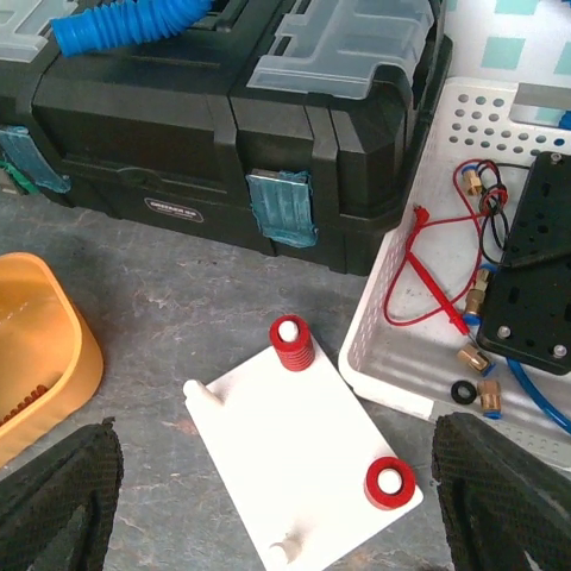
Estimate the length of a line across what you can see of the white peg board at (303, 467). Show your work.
Real size: about 15.8 cm
Endpoints: (235, 367), (357, 546)
Apparent size = sqrt((357 - 235)^2 + (546 - 367)^2) = 217 px
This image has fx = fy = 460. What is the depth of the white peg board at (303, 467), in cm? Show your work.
Distance from the camera = focal length * real size / apparent size = 460 * 15.8 / 217 = 33.5 cm
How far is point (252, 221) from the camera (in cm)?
38.3
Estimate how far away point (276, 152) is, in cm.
30.6
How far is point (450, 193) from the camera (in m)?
0.444
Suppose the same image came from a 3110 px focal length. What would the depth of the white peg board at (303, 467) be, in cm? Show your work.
Distance from the camera = focal length * real size / apparent size = 3110 * 15.8 / 217 = 226.4 cm
